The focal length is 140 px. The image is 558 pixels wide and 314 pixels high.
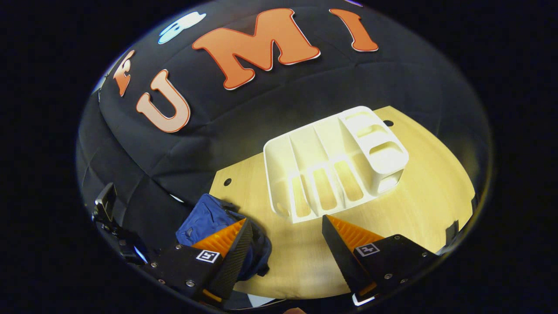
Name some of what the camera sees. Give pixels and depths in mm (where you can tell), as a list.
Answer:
- bag [209, 218]
- bookshelf [335, 165]: 443 mm

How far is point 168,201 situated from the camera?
0.707m

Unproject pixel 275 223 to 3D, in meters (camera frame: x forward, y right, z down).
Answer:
(0.403, -0.001, 0.180)

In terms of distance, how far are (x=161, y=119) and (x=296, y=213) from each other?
2.217 ft

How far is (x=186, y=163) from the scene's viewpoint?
666mm

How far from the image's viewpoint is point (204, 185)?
2.626 feet

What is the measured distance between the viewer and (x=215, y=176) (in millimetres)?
804

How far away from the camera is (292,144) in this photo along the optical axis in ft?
1.297

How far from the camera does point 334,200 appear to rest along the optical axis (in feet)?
1.226

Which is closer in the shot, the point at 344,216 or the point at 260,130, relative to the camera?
the point at 344,216

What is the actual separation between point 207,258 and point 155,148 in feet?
2.450

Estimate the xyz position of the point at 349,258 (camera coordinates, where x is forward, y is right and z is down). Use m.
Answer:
(0.069, 0.050, 0.067)

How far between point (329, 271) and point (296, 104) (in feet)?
1.982

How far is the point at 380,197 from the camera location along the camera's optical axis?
0.305 meters

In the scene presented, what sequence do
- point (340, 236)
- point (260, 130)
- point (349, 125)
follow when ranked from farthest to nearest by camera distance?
point (260, 130) → point (349, 125) → point (340, 236)

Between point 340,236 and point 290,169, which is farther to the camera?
point 290,169

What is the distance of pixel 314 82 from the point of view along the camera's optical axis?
0.404 metres

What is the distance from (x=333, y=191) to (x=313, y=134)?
0.194 metres
